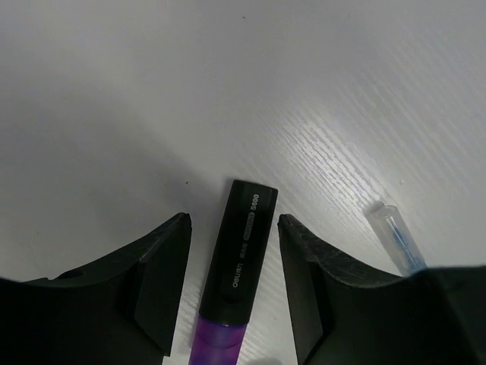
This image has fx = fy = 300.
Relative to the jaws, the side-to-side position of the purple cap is 0.3 inches to the left.
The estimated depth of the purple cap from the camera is 6.0 inches.
